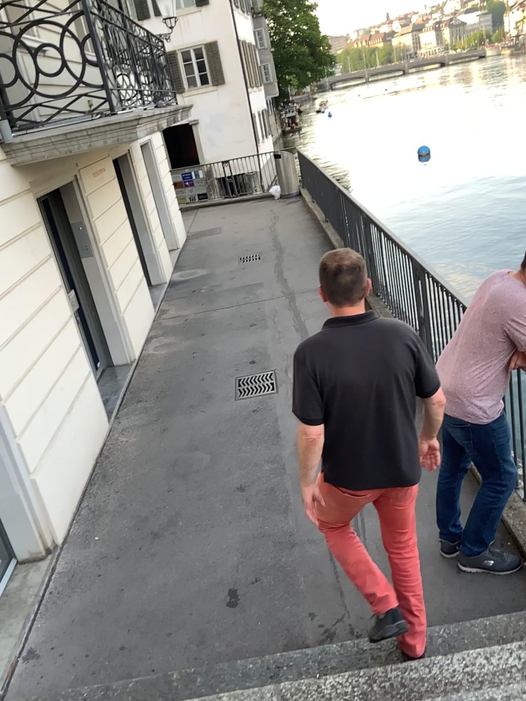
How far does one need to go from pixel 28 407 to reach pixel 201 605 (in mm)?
1814

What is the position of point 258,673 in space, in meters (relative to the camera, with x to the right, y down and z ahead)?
(-0.02, 1.48, 3.02)

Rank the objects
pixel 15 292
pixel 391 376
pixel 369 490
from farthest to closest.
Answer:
pixel 15 292, pixel 369 490, pixel 391 376

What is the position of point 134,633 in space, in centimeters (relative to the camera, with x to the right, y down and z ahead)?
(-70, 154, 359)

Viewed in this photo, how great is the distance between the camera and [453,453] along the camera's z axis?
11.2 ft

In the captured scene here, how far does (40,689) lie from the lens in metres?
3.18

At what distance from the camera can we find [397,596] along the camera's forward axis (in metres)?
2.86

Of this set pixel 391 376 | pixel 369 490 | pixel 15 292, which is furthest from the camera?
pixel 15 292

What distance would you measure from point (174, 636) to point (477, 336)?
7.26 feet

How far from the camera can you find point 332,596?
3.57m

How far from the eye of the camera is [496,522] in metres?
3.70

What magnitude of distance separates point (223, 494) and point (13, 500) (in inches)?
55.5

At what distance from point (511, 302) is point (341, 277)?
3.41 feet

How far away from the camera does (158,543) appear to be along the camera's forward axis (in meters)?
4.31

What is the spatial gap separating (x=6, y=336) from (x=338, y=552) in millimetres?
2742

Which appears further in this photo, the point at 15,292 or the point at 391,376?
the point at 15,292

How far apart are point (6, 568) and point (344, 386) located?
3.13 metres

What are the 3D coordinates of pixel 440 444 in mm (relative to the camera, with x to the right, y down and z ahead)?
(929, 492, 3440)

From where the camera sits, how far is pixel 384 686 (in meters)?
2.55

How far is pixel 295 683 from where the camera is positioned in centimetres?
274

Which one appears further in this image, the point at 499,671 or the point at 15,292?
the point at 15,292

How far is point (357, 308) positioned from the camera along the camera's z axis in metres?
2.40
